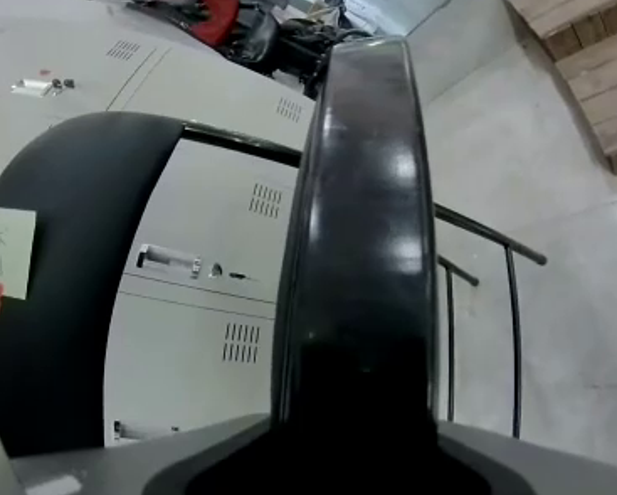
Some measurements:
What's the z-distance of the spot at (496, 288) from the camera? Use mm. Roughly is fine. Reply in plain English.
The estimated depth of the spot at (496, 288) from the camera is 563 mm.
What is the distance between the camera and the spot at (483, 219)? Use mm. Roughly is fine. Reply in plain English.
The camera is separated from the spot at (483, 219) by 658 mm.
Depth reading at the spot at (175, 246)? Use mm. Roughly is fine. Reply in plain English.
Looking through the camera, the spot at (175, 246) is about 429 mm away.
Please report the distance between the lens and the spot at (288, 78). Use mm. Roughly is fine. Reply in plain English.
The z-distance from the camera to the spot at (288, 78) is 1270 mm.
